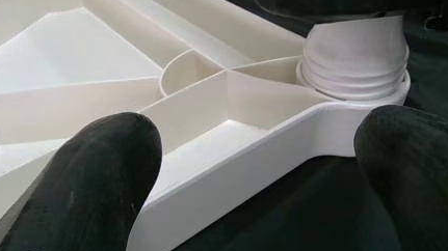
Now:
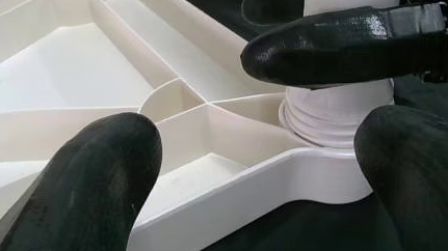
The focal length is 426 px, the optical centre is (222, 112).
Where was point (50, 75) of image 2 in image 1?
[50, 58]
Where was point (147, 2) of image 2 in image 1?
out of view
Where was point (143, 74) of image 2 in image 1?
[147, 51]
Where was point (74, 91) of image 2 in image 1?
[77, 72]
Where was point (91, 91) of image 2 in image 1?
[96, 71]
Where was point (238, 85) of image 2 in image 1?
[243, 56]
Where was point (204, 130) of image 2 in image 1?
[221, 96]
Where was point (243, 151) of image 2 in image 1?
[262, 115]
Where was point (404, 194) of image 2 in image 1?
on the gripper
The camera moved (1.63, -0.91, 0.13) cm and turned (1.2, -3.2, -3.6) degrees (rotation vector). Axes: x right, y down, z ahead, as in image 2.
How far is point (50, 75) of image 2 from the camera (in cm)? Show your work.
In image 1: (50, 58)
Lens distortion: small
Corrected for the turn = (50, 58) rotated by (-1.2, 3.2, 3.6) degrees = (81, 58)
Disparity in x = 81 - 50 = 31 px
Pixels from centre = 81 - 222 = -141 px
Depth = (focal length × move right - pixels from centre × move ahead) / disparity = (426 × 1.63 - (-141) × 0.13) / 31 = (694.38 - (-18.33)) / 31 = 712.71 / 31 = 23.0 cm
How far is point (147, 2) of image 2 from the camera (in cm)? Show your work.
In image 1: out of view, so can't triangulate
Depth ≈ 29.4 cm
